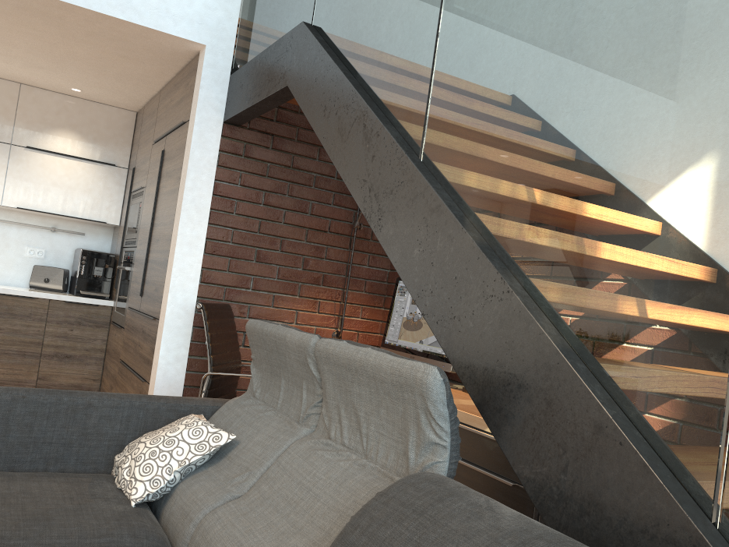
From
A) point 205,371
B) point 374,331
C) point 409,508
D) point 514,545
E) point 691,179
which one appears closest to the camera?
point 514,545

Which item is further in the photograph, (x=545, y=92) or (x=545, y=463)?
(x=545, y=92)

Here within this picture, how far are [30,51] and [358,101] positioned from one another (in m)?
3.06

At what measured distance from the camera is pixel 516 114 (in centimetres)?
169

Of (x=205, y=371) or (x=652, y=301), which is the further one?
(x=205, y=371)

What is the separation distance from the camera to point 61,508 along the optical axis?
194 cm

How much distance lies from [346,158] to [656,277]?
53.0 inches

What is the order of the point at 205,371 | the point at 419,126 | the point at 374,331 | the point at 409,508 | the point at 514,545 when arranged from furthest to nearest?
the point at 374,331, the point at 205,371, the point at 419,126, the point at 409,508, the point at 514,545

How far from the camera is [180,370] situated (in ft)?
12.6

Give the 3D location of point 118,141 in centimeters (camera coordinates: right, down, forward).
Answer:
(-199, -107, 562)

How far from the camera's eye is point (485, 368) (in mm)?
1588

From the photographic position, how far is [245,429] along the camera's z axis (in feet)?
7.52

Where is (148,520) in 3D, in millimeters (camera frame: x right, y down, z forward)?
(-626, 714, 1995)

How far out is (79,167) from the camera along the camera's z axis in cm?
549

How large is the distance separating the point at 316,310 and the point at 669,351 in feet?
10.2

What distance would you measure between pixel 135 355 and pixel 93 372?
1193mm

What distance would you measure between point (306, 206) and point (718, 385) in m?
3.23

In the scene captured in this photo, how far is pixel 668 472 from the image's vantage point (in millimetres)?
1179

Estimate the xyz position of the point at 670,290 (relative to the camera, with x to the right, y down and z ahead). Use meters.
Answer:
(0.55, 0.03, 1.24)

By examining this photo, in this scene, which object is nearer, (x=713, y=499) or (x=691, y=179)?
(x=713, y=499)

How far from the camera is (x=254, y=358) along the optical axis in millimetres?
2594

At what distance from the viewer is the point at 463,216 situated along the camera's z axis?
1807 millimetres

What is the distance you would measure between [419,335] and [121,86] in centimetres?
293
